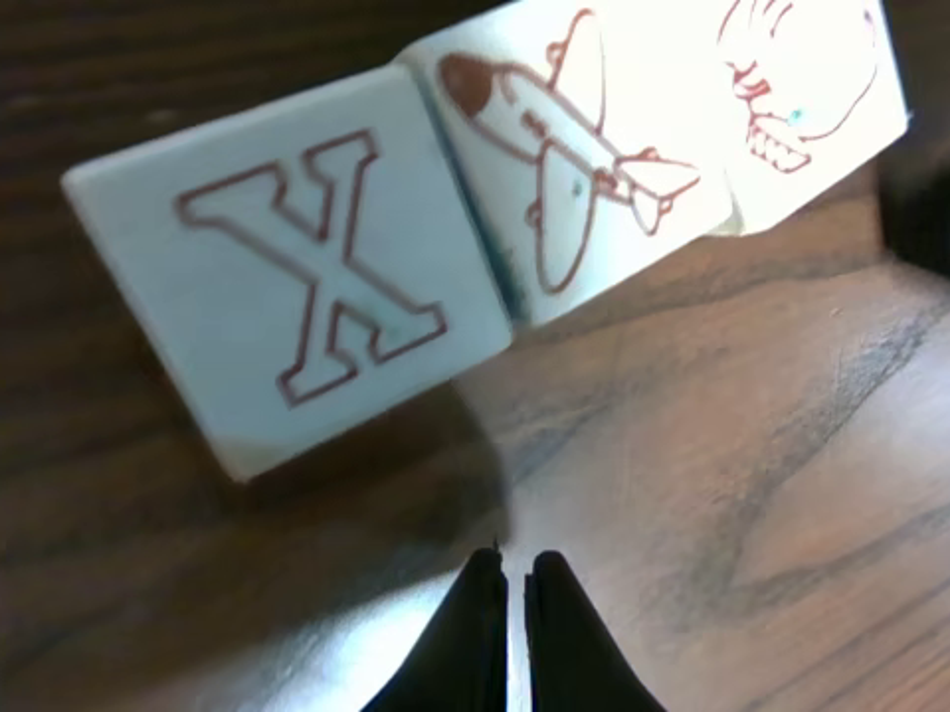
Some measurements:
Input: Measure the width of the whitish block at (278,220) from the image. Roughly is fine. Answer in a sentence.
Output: The estimated width of the whitish block at (278,220) is 3 centimeters.
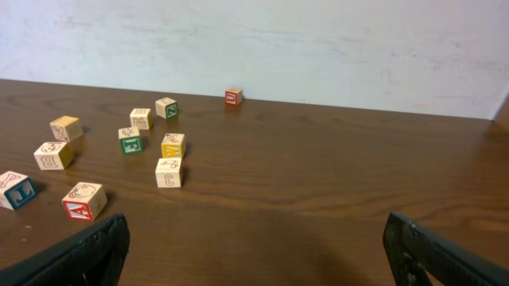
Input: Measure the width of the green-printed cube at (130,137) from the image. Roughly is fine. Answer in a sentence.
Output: The estimated width of the green-printed cube at (130,137) is 3 centimeters.
